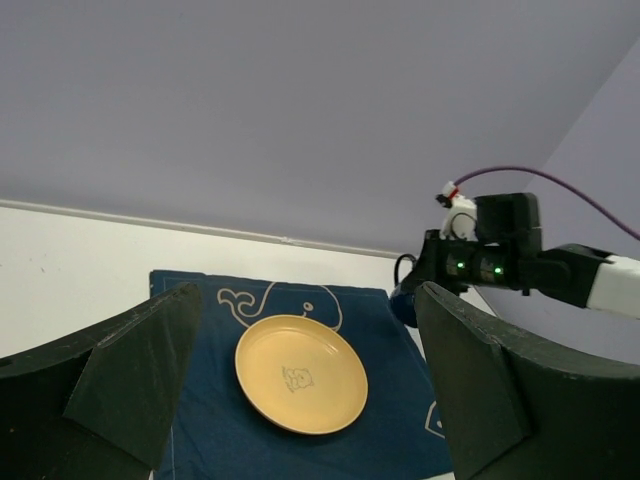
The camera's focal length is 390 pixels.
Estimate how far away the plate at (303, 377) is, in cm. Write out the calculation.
Real size ≈ 19.7 cm
Opposite edges: (242, 336), (359, 414)
Size in the image = sqrt((359 - 242)^2 + (414 - 336)^2) = 141 px
Distance = focal length * real size / size in the image = 390 * 19.7 / 141 = 54.5 cm
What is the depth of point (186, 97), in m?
0.622
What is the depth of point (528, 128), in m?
0.865
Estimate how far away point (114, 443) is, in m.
0.091
